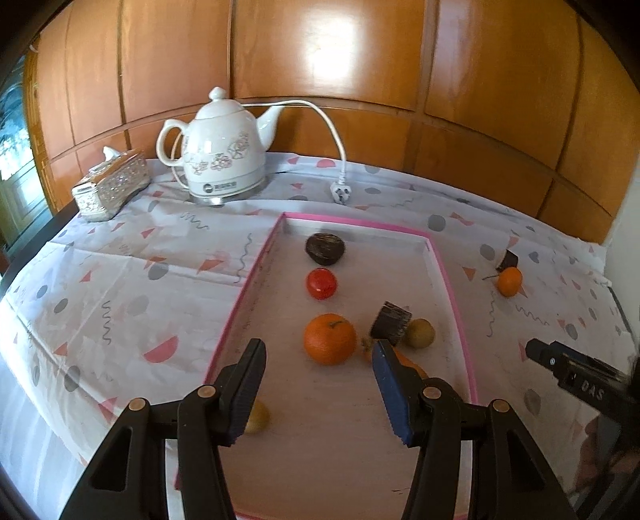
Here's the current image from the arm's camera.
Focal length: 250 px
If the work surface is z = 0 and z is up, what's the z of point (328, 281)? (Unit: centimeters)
2.6 cm
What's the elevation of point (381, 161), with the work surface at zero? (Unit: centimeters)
3.8 cm
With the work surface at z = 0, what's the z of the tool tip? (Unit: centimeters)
6.7 cm
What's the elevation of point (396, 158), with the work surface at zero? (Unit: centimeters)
5.0 cm
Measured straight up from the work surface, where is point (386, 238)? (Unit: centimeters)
1.5 cm
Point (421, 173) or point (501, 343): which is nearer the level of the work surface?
point (501, 343)
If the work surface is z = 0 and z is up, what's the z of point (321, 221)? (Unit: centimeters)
2.4 cm
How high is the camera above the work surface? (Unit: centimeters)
18.5 cm
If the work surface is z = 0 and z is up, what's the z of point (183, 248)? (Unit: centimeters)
0.0 cm
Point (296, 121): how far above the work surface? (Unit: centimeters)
10.3 cm
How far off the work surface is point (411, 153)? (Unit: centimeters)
6.8 cm
